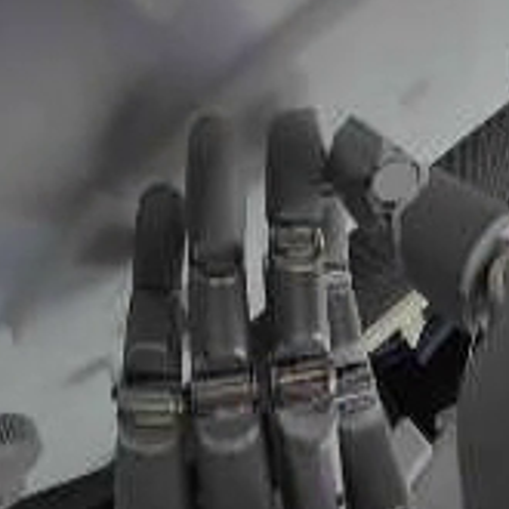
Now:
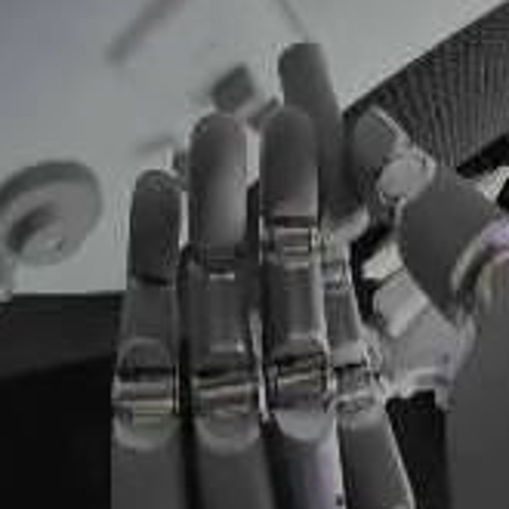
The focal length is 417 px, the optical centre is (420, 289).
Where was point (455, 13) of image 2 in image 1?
[436, 145]
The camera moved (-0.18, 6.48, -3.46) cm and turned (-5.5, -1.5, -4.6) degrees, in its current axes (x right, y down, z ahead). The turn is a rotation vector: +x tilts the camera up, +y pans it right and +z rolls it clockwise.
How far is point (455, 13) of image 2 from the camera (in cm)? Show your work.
Same point in image 1: (436, 145)
Lens distortion: too large to triangulate
Depth ≈ 26.7 cm
